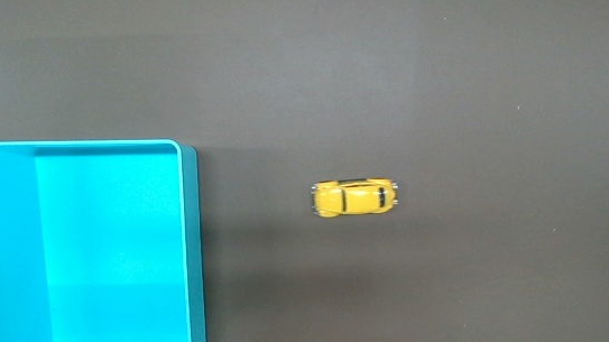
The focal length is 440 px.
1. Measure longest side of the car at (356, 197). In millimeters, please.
approximately 113 mm
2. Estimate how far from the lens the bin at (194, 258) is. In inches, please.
approximately 21.9 in
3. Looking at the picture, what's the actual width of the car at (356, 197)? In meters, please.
approximately 0.044 m
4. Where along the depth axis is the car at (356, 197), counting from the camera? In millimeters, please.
approximately 557 mm
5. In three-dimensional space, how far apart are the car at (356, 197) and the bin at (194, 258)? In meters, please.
approximately 0.221 m
